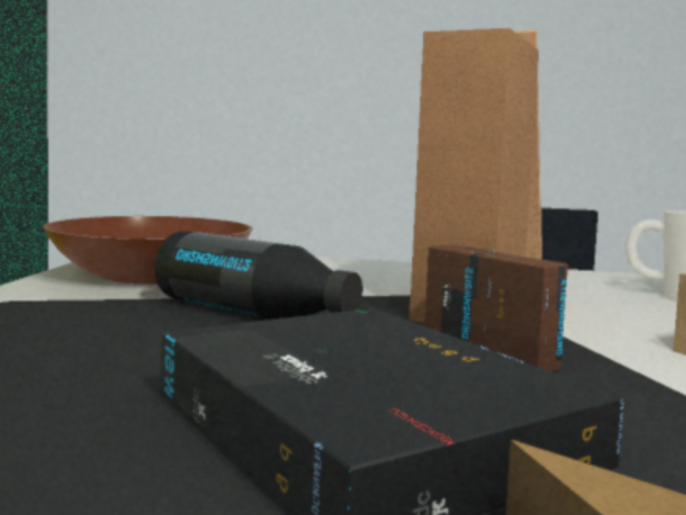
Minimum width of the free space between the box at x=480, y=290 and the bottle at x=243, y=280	5 cm
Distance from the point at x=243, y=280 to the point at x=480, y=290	17 cm
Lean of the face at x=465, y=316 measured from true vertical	0°
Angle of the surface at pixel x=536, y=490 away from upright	0°
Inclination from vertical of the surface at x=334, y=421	90°
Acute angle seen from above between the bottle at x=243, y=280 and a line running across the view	33°
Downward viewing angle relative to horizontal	9°
